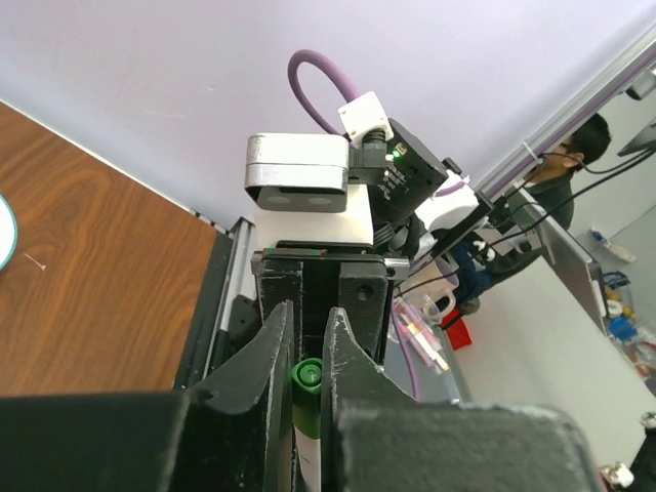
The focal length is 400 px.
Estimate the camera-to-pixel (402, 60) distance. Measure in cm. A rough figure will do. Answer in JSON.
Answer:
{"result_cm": 58}
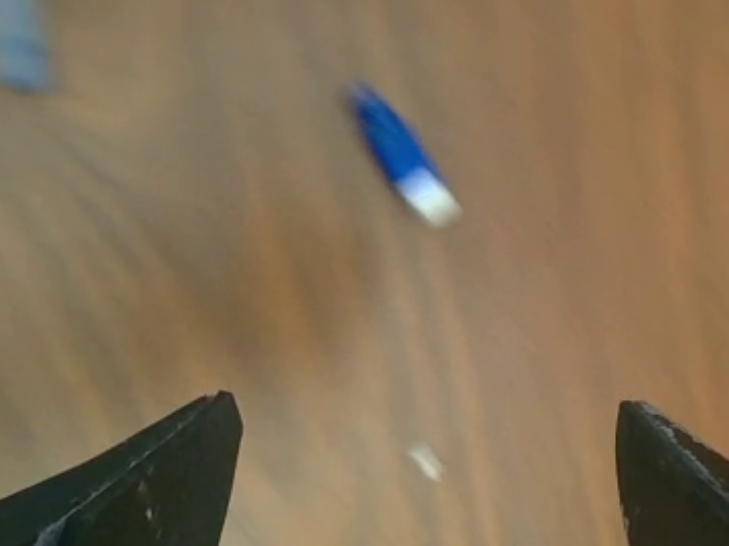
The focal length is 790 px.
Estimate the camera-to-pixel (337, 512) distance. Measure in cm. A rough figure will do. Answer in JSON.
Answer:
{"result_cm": 26}
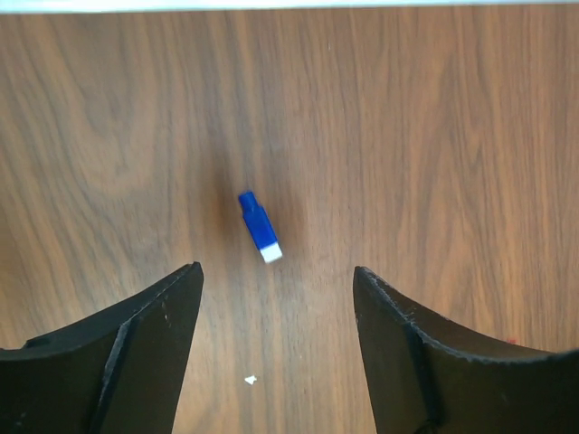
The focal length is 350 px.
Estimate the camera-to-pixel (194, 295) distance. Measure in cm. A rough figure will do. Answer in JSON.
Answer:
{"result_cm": 14}
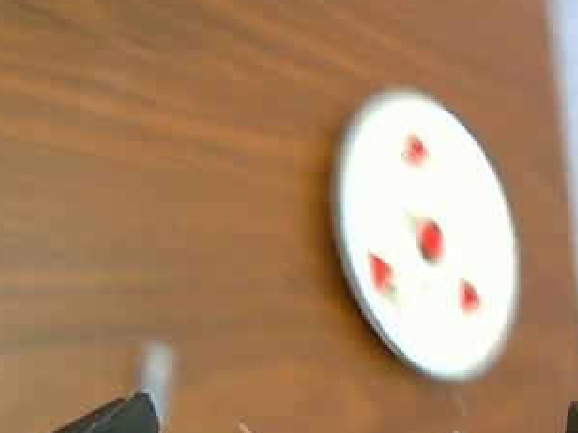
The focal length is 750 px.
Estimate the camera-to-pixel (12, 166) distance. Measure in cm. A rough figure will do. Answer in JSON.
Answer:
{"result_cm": 36}
